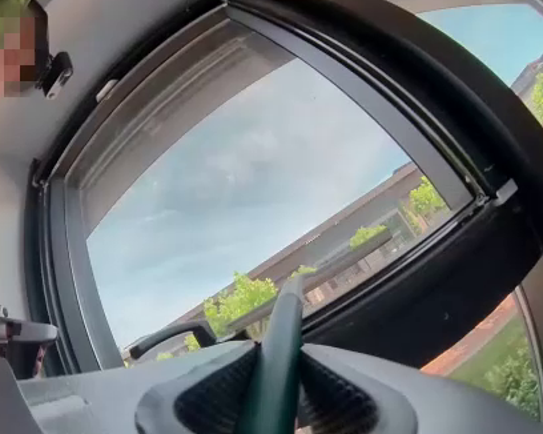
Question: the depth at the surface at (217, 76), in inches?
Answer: Approximately 20.0 inches.

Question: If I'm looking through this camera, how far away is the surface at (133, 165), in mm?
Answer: I'd estimate 543 millimetres.

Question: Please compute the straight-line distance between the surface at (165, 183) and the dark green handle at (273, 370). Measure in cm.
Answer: Looks like 54.6 centimetres.

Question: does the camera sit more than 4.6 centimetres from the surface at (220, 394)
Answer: yes

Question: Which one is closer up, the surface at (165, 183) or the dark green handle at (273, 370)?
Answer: Going with the dark green handle at (273, 370).

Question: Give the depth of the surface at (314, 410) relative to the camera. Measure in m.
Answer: Its depth is about 0.072 metres.

